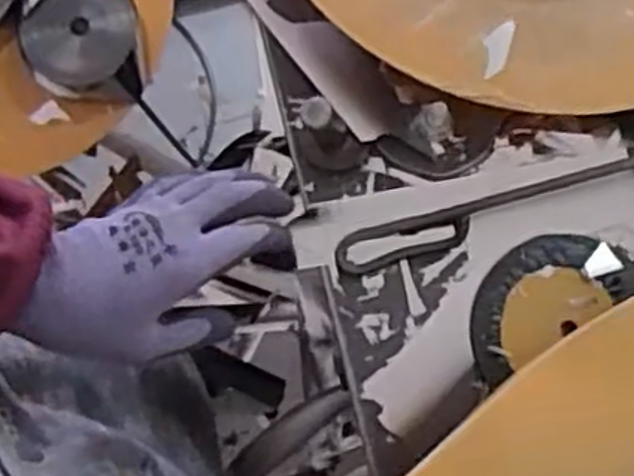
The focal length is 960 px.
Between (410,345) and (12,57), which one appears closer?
(410,345)

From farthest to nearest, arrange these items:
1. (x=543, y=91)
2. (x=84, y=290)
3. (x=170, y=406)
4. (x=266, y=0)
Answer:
(x=170, y=406), (x=266, y=0), (x=543, y=91), (x=84, y=290)

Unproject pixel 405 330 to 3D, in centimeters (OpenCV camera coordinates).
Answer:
(5.6, 5.8, 60.5)

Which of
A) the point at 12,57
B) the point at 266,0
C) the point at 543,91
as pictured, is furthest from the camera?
the point at 12,57

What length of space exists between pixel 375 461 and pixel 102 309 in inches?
8.19

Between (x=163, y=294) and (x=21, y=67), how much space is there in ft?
1.872

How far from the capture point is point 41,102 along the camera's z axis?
3.265ft

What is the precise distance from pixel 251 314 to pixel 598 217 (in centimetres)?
77.8

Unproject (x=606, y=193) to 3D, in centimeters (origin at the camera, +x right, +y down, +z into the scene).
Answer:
(18.9, -2.9, 61.5)

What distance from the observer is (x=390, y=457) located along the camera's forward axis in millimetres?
592

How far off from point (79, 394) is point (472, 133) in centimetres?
31.6

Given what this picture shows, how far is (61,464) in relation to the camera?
0.510m

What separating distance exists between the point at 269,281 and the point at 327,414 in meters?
0.204

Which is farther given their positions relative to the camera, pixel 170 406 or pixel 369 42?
pixel 170 406

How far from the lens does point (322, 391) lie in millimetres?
1323

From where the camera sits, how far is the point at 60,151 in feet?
3.337

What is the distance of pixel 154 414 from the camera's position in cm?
81.2

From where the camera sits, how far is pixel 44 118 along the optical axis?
39.67 inches

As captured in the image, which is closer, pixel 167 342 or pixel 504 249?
pixel 167 342

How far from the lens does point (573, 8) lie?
56.5 cm

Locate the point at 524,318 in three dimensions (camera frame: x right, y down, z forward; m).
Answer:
(0.134, 0.052, 0.612)

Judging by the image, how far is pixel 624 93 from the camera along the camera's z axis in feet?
1.835

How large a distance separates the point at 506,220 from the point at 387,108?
0.110 m
